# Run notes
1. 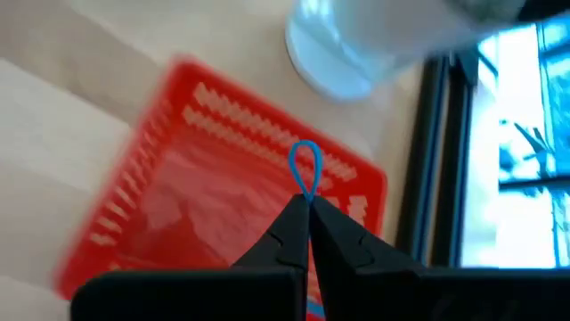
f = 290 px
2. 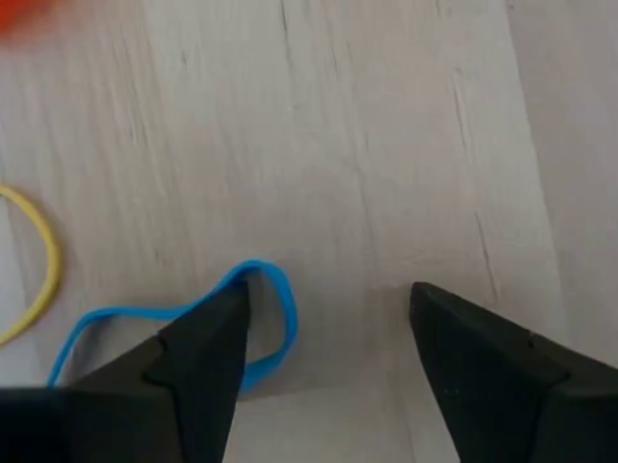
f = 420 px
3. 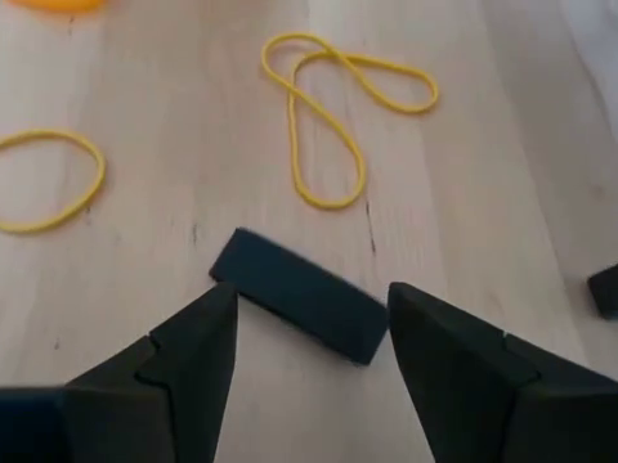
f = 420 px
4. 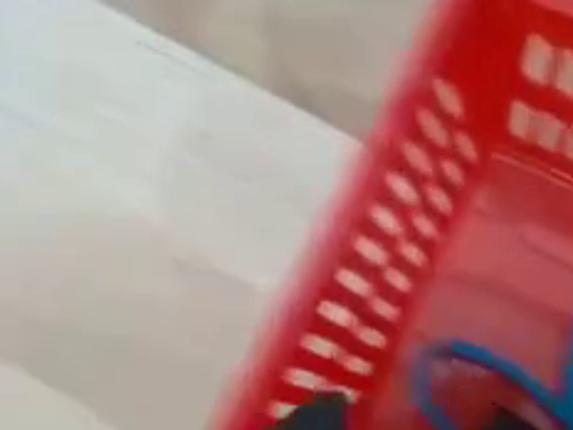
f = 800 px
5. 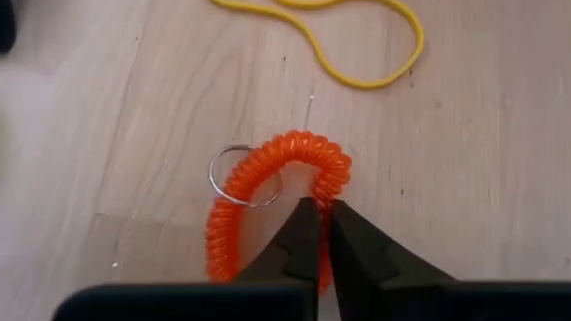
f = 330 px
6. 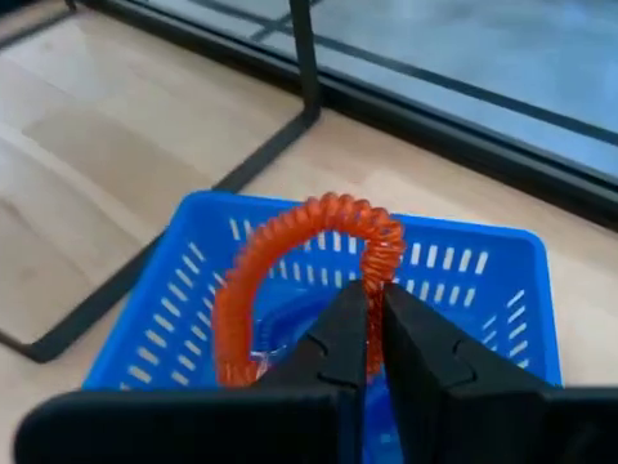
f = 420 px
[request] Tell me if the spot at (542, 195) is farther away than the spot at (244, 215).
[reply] Yes.
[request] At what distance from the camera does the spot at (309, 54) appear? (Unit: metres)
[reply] 0.271 metres.
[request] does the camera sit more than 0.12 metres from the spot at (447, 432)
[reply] No.
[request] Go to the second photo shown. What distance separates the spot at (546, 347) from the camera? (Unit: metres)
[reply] 0.073 metres.
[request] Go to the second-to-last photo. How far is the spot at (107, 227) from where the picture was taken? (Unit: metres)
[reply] 0.095 metres.
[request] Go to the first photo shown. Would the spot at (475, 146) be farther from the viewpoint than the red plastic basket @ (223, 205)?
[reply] Yes.
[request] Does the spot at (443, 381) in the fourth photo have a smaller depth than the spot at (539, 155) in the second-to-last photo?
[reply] No.
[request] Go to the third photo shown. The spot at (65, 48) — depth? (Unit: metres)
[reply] 0.168 metres.
